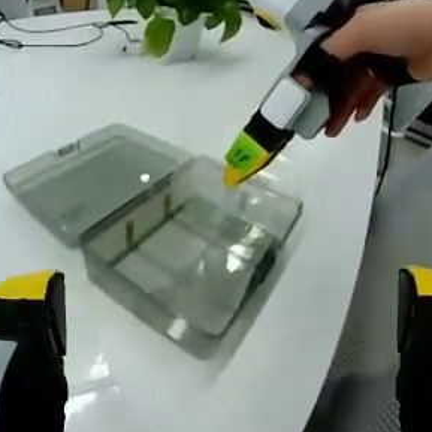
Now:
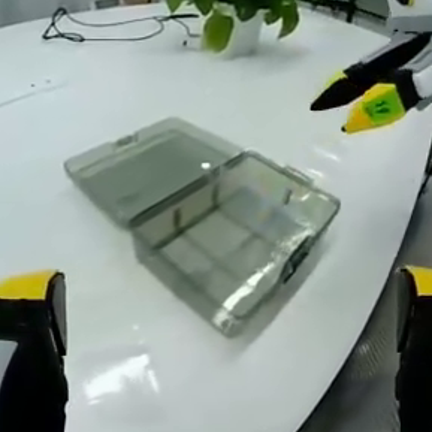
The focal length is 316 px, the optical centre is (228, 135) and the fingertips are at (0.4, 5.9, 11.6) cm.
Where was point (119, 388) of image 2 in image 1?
[93, 423]
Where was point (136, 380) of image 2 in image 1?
[110, 413]
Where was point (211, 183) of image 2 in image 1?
[162, 191]
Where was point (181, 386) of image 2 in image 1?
[160, 413]
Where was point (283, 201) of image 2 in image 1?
[239, 206]
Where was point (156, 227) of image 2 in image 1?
[108, 243]
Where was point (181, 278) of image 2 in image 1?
[141, 298]
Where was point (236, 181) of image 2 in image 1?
[188, 188]
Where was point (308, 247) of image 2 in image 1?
[274, 254]
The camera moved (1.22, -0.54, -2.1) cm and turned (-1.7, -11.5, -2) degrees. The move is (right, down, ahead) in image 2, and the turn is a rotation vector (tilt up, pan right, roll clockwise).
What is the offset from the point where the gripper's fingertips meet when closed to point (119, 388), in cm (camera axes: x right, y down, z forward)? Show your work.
Match in image 1: (93, 423)
Lens distortion: too large to triangulate
Depth ≈ 15.0 cm
Right of the camera ≈ -7.2 cm
Down from the camera ≈ 16.8 cm
From the fingertips = (right, down, depth) - fingertips = (-7.2, 16.8, 15.0) - (0.4, 5.9, 11.6) = (-7.6, 10.9, 3.4) cm
Between the fingers? no
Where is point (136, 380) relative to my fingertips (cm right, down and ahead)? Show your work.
Match in image 1: (110, 413)
Lens distortion: too large to triangulate
Depth ≈ 15.8 cm
Right of the camera ≈ -6.2 cm
Down from the camera ≈ 16.5 cm
From the fingertips = (right, down, depth) - fingertips = (-6.2, 16.5, 15.8) - (0.4, 5.9, 11.6) = (-6.6, 10.6, 4.2) cm
Between the fingers? no
